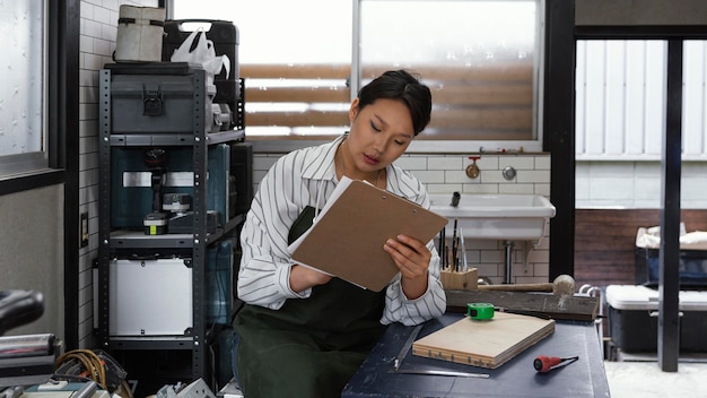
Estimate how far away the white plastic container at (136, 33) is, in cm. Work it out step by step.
Opposite edges: (138, 5), (138, 61)
Actual size across the view ≈ 26.4 cm
Size in the image = 61 - 5 = 56 px
Focal length ≈ 1020 px
Distance from the camera = focal length × actual size / size in the image = 1020 × 26.4 / 56 = 480.9 cm
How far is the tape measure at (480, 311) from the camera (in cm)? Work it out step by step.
Opposite edges: (466, 310), (495, 310)
Actual size across the view ≈ 8.4 cm
Size in the image = 495 - 466 = 29 px
Distance from the camera = focal length × actual size / size in the image = 1020 × 8.4 / 29 = 295.4 cm
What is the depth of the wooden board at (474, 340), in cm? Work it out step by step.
Opposite edges: (415, 340), (542, 339)
Actual size across the view ≈ 33.7 cm
Size in the image = √((542 - 415)² + (340 - 339)²) = 127 px
Distance from the camera = focal length × actual size / size in the image = 1020 × 33.7 / 127 = 270.7 cm
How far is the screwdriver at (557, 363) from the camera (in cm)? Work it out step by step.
Opposite edges: (533, 359), (578, 359)
Actual size across the view ≈ 11.0 cm
Size in the image = 578 - 533 = 45 px
Distance from the camera = focal length × actual size / size in the image = 1020 × 11.0 / 45 = 249.3 cm
